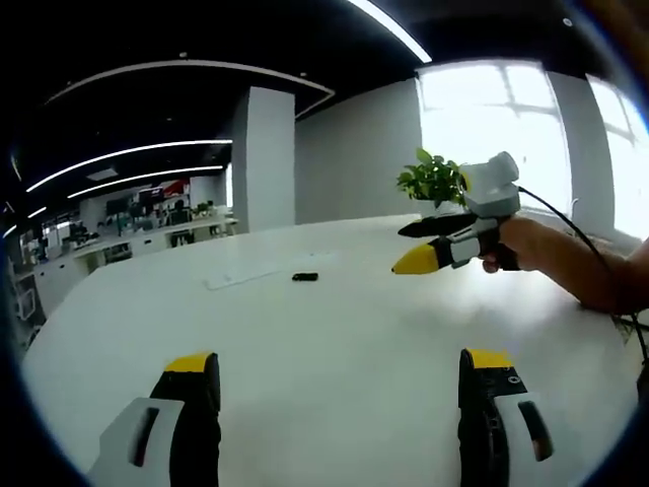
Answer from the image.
Q: i need the depth for the surface at (x=383, y=330)
Report lengths in cm.
A: 20.4 cm
Q: i need the depth for the surface at (x=432, y=85)
Report lengths in cm.
A: 180.3 cm
Q: i need the depth for the surface at (x=372, y=91)
Report lengths in cm.
A: 229.3 cm
Q: i need the depth for the surface at (x=254, y=333)
Report lengths in cm.
A: 20.1 cm
Q: i need the depth for the surface at (x=511, y=214)
Report lengths in cm.
A: 18.7 cm
Q: i need the depth for the surface at (x=387, y=85)
Report lengths in cm.
A: 212.0 cm
Q: What's the camera's distance to the surface at (x=386, y=423)? Report lengths in cm.
A: 10.0 cm
Q: What's the length of the vector from the surface at (x=254, y=333) to the surface at (x=372, y=91)? Report lengths in cm.
A: 317.4 cm
